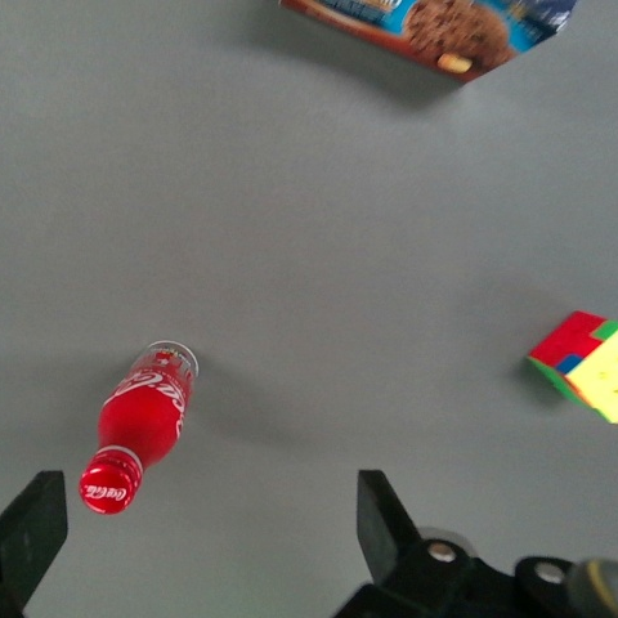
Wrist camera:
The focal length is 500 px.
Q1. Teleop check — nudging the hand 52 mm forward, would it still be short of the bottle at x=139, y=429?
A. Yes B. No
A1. A

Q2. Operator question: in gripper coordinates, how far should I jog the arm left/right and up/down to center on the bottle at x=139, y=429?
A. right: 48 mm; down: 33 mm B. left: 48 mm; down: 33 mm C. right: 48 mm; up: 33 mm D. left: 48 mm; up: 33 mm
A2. B

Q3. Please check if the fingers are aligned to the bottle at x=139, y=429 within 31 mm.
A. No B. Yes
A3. A

